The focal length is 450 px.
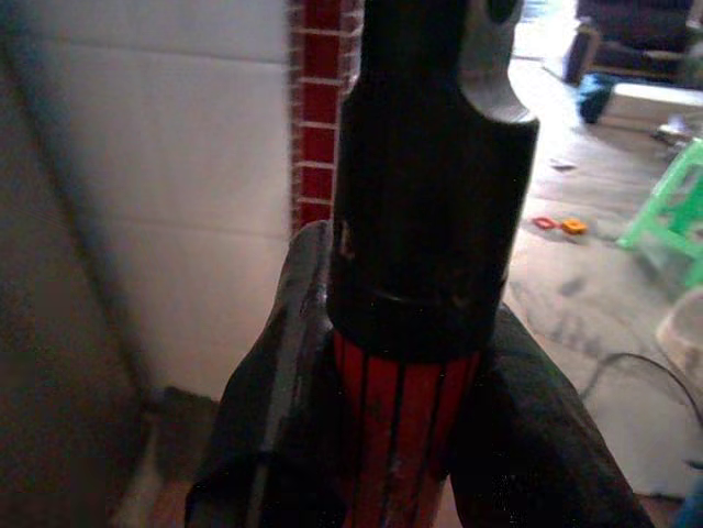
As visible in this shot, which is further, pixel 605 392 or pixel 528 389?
pixel 605 392

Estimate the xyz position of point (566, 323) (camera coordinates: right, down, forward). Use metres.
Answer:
(0.586, 0.170, 1.233)

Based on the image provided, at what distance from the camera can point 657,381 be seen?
3.553 ft

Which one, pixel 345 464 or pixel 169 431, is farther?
pixel 169 431

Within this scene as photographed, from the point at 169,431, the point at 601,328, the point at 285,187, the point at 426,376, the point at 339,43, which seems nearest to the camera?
the point at 426,376

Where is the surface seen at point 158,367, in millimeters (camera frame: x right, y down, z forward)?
(-375, 202, 853)

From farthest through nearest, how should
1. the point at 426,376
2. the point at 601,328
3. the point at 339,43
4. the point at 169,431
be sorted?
the point at 601,328
the point at 169,431
the point at 339,43
the point at 426,376

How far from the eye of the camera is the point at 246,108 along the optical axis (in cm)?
52.4

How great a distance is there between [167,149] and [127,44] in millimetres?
123

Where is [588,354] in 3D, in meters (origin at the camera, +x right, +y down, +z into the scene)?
(0.602, 0.238, 1.144)

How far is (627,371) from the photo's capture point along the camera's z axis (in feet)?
3.62

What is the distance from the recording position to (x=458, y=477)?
0.07 metres

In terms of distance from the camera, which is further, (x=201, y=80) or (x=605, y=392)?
(x=605, y=392)

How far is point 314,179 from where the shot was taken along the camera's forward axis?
0.55 meters

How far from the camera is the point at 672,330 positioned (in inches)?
44.59

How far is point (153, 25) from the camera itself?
0.49 metres

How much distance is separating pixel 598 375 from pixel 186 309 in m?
0.96

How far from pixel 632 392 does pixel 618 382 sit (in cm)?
3.4

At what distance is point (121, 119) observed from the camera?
0.56 m

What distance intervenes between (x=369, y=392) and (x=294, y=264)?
0.03 meters

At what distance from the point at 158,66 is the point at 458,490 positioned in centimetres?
56.9

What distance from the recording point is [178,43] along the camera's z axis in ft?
1.62

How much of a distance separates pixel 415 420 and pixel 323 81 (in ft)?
1.56
